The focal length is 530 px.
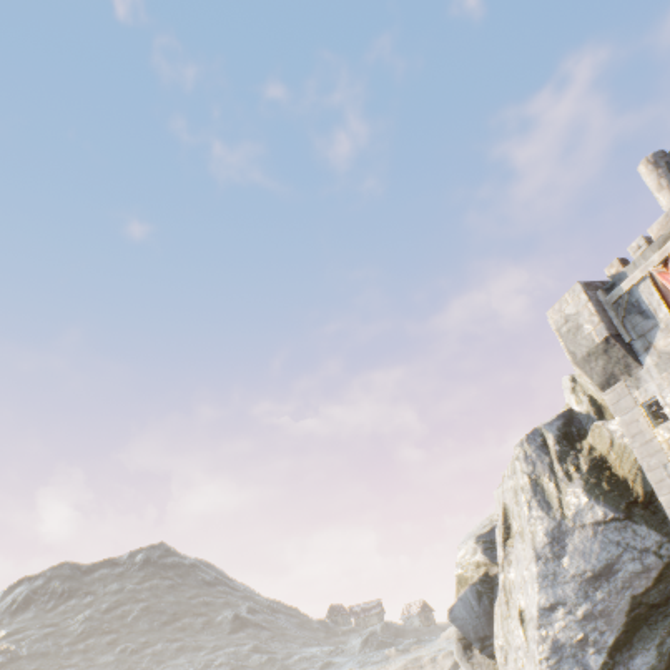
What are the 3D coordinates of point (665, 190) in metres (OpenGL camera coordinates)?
(11.11, 4.73, -19.80)

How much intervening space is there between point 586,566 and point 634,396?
5.85 metres

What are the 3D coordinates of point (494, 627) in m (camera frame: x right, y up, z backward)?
(7.05, -13.33, -23.56)

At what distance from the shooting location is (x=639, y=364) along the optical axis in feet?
49.1

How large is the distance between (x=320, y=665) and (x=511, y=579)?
64.9m

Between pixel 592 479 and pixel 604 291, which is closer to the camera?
pixel 604 291

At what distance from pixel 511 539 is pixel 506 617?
3.06 m

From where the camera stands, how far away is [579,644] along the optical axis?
53.3 feet

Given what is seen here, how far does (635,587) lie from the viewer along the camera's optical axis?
15.7 m

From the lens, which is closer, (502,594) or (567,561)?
(567,561)

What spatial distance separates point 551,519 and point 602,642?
3.78 metres

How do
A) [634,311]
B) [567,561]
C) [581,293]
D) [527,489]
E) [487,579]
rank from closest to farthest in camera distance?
[634,311], [581,293], [567,561], [527,489], [487,579]

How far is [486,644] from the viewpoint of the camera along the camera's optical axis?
24623 millimetres

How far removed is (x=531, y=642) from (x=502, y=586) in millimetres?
3542

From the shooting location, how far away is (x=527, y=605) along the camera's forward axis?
18.3 meters

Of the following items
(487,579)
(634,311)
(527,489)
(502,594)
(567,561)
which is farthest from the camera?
(487,579)

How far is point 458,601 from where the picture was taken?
1001 inches

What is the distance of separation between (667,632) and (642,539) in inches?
101

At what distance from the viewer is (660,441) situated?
14.4 metres

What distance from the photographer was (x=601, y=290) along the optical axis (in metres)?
16.1

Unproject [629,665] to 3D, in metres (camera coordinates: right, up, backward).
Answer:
(8.39, -9.66, -15.36)

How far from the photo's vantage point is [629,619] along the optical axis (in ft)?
51.6
